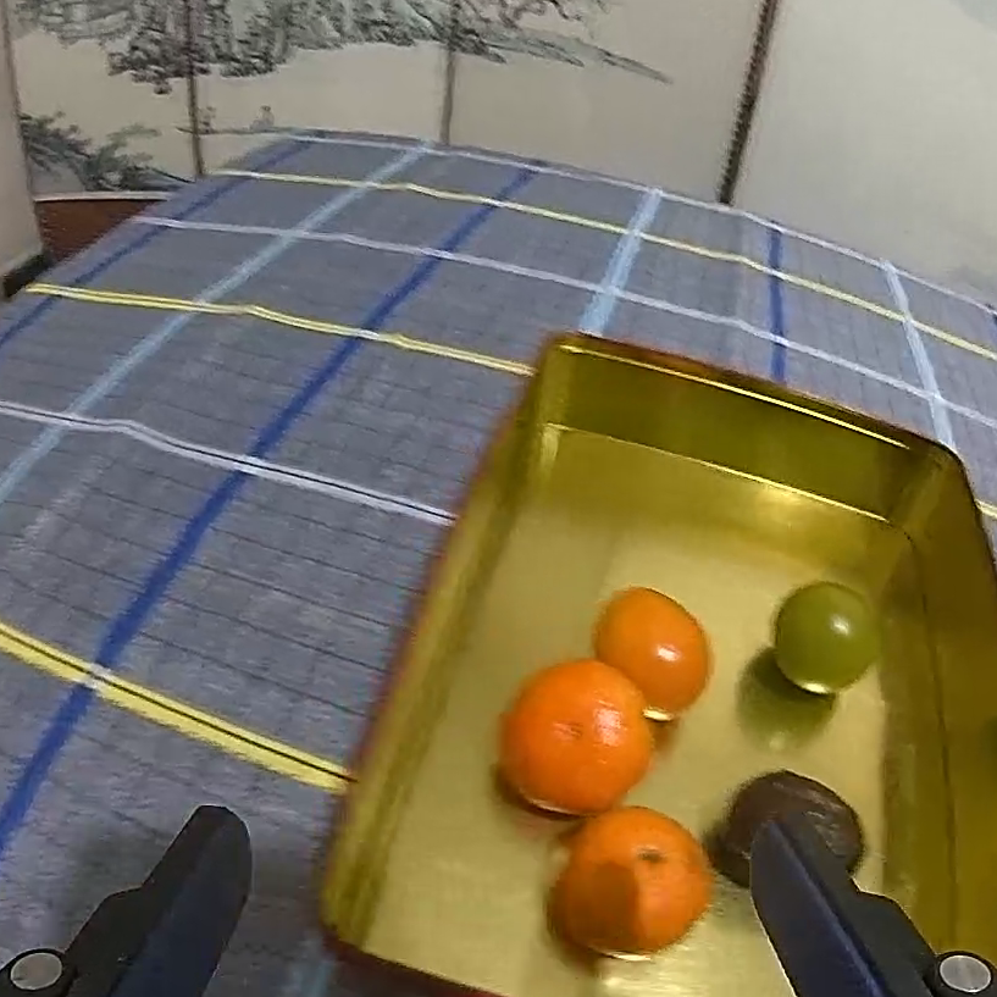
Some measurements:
Query: answer left or right: which way must the green fruit at x=823, y=631 move to be horizontally centred in the image?
Result: left
Query: Does the mandarin at x=632, y=885 appear to the left or to the right of the green fruit at x=823, y=631 in the frame?
Result: left
Query: Considering only width, is the orange at x=579, y=742 narrow enough to pass between fingers opened to 70 mm? Write 1 for yes and 0 for no.
Result: 1
Query: If the orange at x=579, y=742 were picked up and set down at the green fruit at x=823, y=631, which way would it have moved across the image: left or right?
Result: right
Query: In image coordinates, must the green fruit at x=823, y=631 move up or down to reach the mandarin at x=632, y=885?
Result: down
